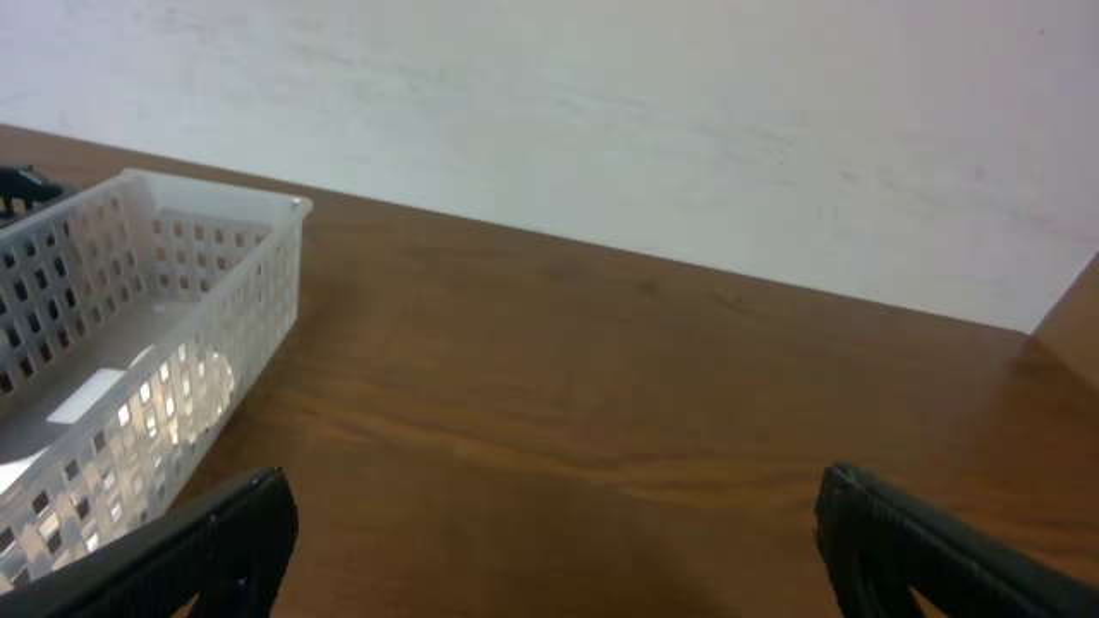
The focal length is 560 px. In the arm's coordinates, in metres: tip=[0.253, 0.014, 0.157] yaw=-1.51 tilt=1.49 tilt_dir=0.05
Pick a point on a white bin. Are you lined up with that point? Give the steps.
White bin: at (150, 266)
Spot straight below the gripper: below the image
Gap right in the image: about -0.255 m
Gap up in the image: about 0.272 m
Image right, in the arm's axes = (cos(yaw), sin(yaw)) = (cos(-1.51), sin(-1.51)) = (0.061, -0.998)
Image up, in the arm's axes = (-sin(yaw), cos(yaw)) = (0.998, 0.061)
Move = gap right * image right + gap up * image up = -0.255 * (0.061, -0.998) + 0.272 * (0.998, 0.061) = (0.256, 0.271) m
New position = tip + move = (0.253, 0.014) + (0.256, 0.271) = (0.509, 0.285) m
Length of the move = sqrt(0.256^2 + 0.271^2) = 0.373 m
Lined up (within 0.02 m)? 0.373 >= 0.02, so no
